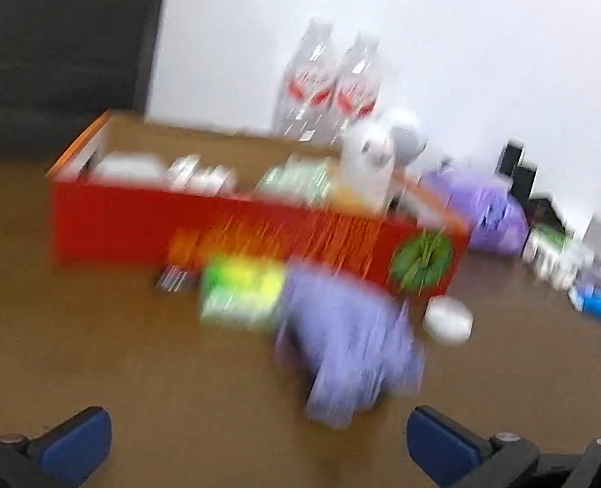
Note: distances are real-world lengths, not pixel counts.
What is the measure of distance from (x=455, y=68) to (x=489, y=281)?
0.359 metres

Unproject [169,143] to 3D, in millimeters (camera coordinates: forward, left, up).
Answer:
(495, 143, 114)

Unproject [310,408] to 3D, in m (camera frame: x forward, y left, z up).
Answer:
(0.238, -0.006, -0.087)

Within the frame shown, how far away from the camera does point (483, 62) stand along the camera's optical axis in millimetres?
656

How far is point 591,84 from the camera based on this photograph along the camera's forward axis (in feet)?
2.286

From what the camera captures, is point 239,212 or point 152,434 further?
point 239,212

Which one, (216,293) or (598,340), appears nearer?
(216,293)

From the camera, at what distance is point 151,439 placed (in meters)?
0.192

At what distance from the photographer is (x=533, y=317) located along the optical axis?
1.393 ft

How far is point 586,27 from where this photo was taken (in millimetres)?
649

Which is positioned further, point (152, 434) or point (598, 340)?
point (598, 340)

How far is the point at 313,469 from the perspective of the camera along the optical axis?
20.0 centimetres

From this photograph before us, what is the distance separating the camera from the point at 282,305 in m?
0.276

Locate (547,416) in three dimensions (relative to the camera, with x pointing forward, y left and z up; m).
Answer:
(0.279, -0.177, -0.115)

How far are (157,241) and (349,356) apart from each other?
0.158m

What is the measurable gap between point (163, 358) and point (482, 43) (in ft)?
2.164

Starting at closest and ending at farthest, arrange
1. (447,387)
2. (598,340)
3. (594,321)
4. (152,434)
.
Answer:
1. (152,434)
2. (447,387)
3. (598,340)
4. (594,321)

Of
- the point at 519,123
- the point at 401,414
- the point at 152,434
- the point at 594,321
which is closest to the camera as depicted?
the point at 152,434

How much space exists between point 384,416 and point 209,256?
0.161 meters

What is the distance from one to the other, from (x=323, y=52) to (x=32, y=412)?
543 millimetres

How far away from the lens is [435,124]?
69.1cm

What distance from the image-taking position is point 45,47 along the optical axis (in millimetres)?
444

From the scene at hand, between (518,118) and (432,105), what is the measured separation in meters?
0.166
